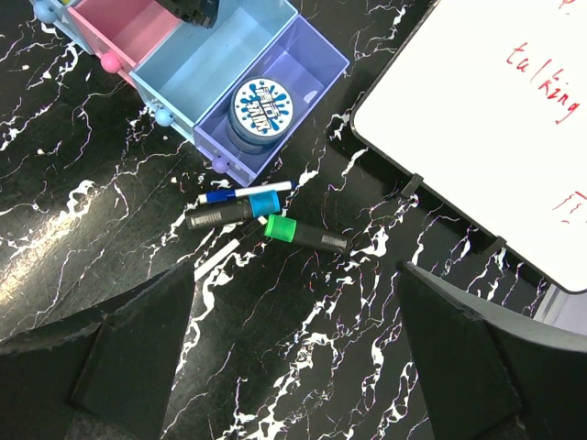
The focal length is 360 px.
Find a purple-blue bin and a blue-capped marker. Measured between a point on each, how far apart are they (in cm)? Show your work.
Purple-blue bin: pixel (300, 60), depth ~ 43.2 cm
Blue-capped marker: pixel (263, 203), depth ~ 41.0 cm
Offset in the image plane ~ 18.0 cm
Depth offset = 43.2 - 41.0 = 2.2 cm
Total distance = sqrt(offset in the image plane**2 + depth offset**2) = sqrt(18.0**2 + 2.2**2) = 18.1 cm
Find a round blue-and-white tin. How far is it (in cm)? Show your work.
Position in the image: (261, 104)
Opposite edges: (256, 153), (265, 78)
Span in pixels = sqrt((265 - 256)**2 + (153 - 78)**2) = 76 px
Physical span ~ 7.5 cm
Distance = focal length * physical span / span in pixels = 360 * 7.5 / 76 = 35.5 cm
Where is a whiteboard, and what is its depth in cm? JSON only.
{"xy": [475, 109], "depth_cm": 39.9}
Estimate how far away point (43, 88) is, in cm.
37.8
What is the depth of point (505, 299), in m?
0.50
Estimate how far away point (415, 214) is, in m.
0.47
